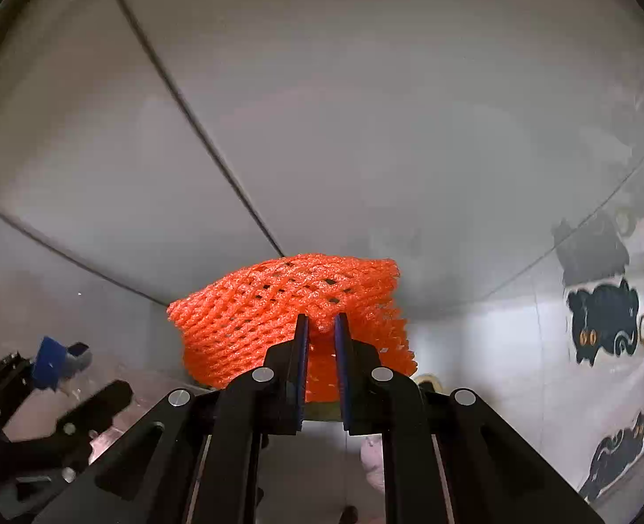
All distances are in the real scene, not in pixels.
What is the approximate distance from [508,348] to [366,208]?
66.3 cm

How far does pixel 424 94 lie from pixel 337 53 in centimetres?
4.7

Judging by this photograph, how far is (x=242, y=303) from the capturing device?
0.422 ft

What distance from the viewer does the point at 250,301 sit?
127 mm

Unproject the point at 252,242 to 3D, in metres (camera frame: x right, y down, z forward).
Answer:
(-0.071, -0.019, 0.267)

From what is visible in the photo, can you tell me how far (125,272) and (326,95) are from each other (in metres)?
0.42

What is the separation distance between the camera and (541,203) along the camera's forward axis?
18.2cm

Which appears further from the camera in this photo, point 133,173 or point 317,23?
point 133,173

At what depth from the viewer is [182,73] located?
9.1 centimetres

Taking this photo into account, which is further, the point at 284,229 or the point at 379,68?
the point at 284,229

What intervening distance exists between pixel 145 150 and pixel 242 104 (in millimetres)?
77

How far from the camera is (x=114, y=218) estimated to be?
0.21 metres

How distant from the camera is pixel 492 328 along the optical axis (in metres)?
0.61

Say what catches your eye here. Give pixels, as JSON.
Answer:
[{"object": "bottle cap", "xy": [47, 361]}, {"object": "orange foam fruit net", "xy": [283, 315]}]

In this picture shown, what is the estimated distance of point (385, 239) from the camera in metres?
0.26

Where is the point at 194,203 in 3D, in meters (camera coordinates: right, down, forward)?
(-0.102, -0.046, 0.198)

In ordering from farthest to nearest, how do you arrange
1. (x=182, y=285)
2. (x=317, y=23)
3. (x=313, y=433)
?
1. (x=313, y=433)
2. (x=182, y=285)
3. (x=317, y=23)

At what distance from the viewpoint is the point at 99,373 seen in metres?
0.35
